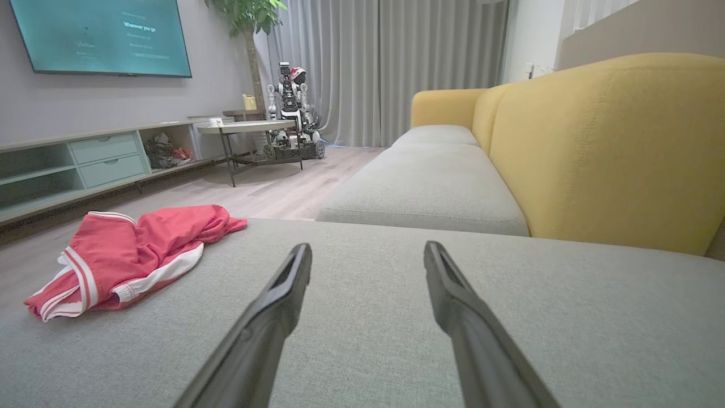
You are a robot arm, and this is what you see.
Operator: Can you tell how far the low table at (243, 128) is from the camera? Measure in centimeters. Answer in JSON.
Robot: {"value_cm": 209.0}
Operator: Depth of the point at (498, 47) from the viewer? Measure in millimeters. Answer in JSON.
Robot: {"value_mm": 2993}
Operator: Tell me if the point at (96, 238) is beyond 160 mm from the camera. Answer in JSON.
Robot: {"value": true}
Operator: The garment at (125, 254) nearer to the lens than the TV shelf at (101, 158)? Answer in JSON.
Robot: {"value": true}
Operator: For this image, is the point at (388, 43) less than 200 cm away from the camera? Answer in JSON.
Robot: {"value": false}
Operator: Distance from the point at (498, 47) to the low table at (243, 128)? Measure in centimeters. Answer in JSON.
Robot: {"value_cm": 275.3}
